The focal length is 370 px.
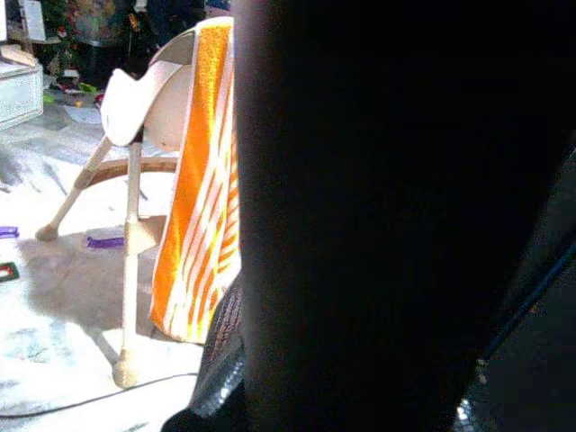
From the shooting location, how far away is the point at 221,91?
78.0cm

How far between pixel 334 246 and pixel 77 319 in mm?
1160

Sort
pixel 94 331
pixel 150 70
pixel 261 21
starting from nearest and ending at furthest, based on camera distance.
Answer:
pixel 261 21 < pixel 150 70 < pixel 94 331

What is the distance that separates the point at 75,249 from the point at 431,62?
140.0 cm

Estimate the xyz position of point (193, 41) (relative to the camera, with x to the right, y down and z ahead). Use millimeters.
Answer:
(-195, -345, 750)

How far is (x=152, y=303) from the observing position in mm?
1024

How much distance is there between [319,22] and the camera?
0.055m

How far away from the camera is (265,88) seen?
0.198 feet

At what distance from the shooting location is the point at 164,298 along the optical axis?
1.001 m

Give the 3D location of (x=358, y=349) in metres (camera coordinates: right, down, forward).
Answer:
(0.014, 0.027, 0.070)

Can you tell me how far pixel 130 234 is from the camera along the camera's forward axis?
0.884m

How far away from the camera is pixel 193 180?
0.858 m

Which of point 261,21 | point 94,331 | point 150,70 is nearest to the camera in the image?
point 261,21

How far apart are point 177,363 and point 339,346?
1049 mm

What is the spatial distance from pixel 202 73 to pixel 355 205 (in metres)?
0.781

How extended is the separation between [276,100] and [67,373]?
106.5cm

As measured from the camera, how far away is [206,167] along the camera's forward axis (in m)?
0.846

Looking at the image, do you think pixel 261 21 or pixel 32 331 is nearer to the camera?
pixel 261 21

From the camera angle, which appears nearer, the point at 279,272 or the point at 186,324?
the point at 279,272

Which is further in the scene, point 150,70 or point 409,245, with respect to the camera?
point 150,70

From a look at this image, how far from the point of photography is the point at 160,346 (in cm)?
101.9

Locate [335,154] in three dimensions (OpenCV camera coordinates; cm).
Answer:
(0.8, -0.9, 5.9)

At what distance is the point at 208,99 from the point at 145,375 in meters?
0.710
